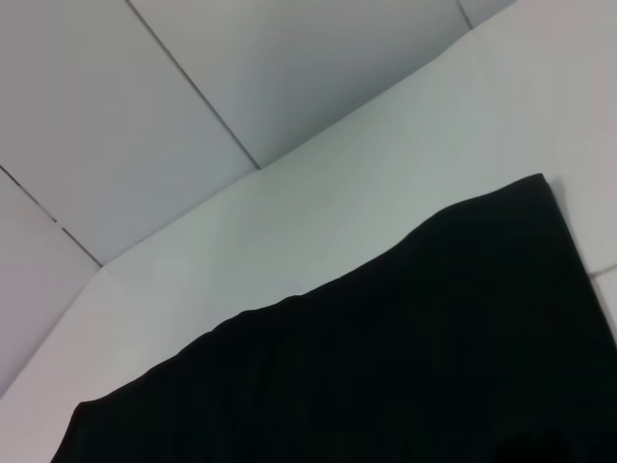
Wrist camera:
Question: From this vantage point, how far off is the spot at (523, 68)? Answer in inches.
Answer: 23.6 inches

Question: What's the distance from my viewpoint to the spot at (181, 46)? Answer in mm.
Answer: 870 millimeters

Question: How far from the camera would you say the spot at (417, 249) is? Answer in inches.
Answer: 17.5 inches

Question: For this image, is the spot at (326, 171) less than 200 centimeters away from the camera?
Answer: yes

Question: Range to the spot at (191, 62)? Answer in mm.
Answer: 882 millimeters

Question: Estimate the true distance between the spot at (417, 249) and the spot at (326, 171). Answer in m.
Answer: 0.336 meters

